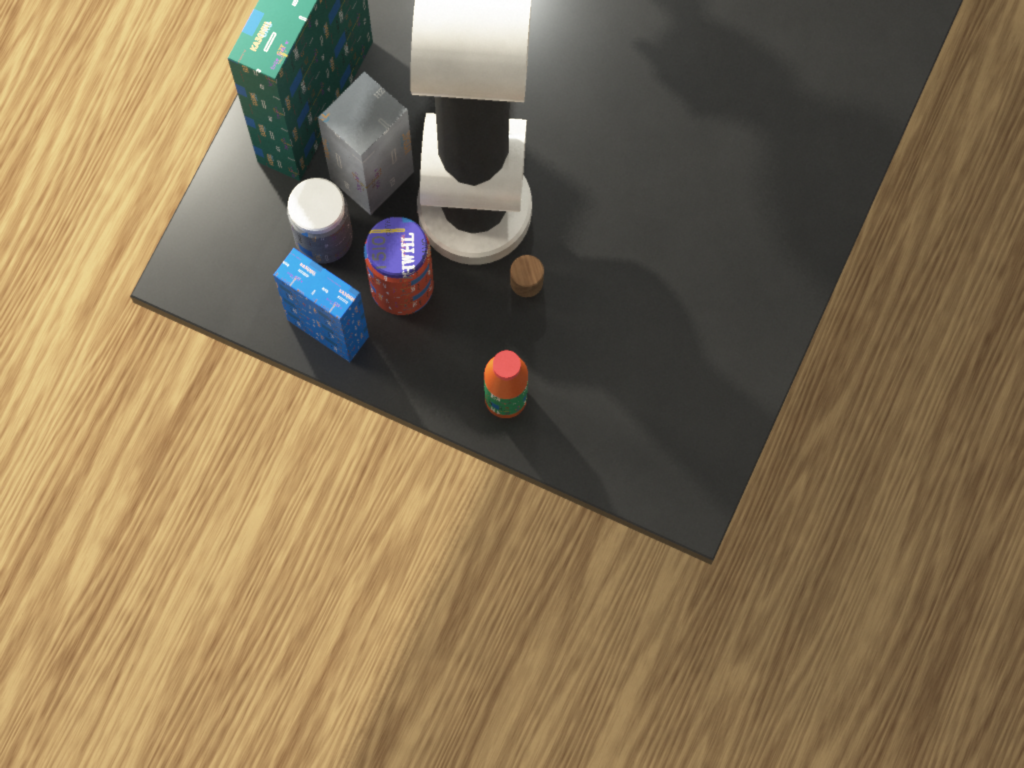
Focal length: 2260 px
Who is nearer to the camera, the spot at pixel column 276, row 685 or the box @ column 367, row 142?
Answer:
The box @ column 367, row 142
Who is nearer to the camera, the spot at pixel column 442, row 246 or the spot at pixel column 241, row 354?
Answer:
The spot at pixel column 442, row 246
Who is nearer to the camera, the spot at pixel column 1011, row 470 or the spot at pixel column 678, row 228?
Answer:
The spot at pixel column 678, row 228
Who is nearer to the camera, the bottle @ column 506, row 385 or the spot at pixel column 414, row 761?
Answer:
The bottle @ column 506, row 385
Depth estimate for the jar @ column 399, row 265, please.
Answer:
2.47 m
